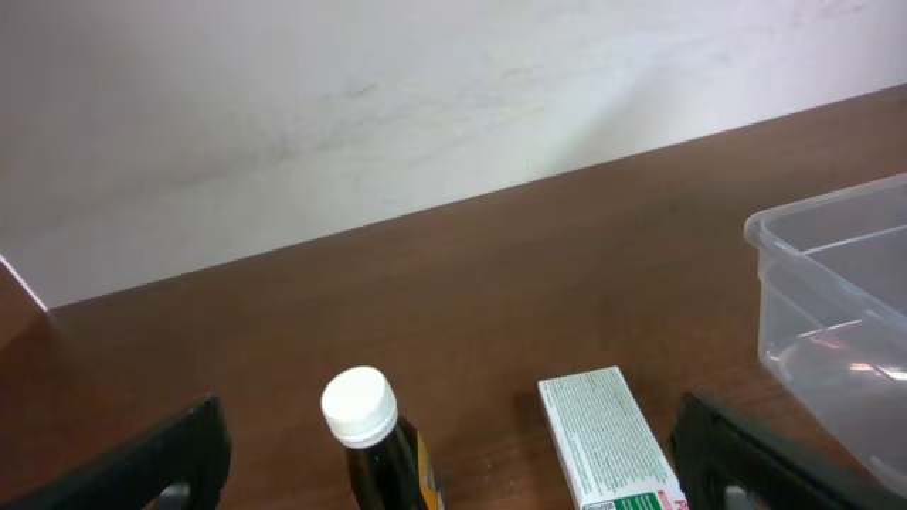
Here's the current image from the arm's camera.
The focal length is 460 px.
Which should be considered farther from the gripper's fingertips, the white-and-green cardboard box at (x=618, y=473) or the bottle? the white-and-green cardboard box
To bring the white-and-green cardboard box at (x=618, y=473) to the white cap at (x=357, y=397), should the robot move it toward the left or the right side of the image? left
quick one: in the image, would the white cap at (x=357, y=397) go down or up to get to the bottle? down
